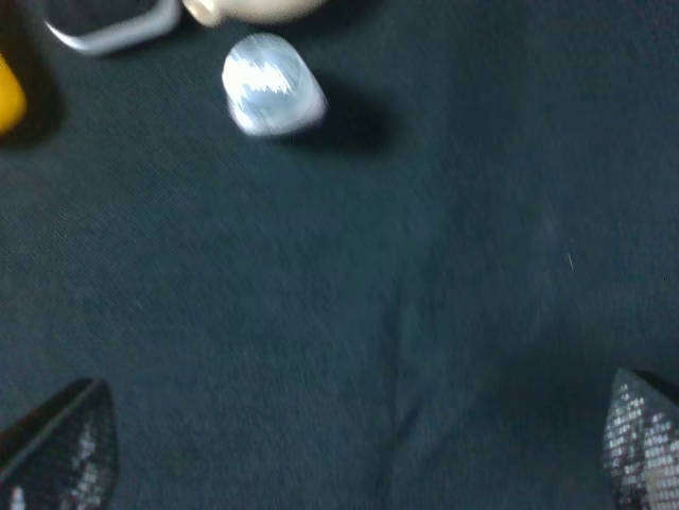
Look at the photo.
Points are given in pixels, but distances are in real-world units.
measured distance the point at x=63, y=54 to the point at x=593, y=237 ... 0.297 m
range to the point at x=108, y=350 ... 0.353 m
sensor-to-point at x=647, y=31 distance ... 0.347 m
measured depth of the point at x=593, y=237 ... 0.361 m
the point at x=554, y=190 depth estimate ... 0.356 m
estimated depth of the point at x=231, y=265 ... 0.350 m
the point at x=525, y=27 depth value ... 0.343 m
